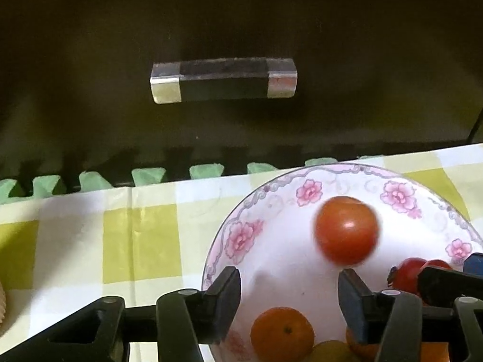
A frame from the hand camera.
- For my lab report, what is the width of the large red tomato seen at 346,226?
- 4.3 cm.
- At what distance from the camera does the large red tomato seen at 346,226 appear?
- 21.9 cm.
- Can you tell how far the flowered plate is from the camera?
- 22.2 cm.
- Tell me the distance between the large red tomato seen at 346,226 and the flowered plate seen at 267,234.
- 5.0 cm.
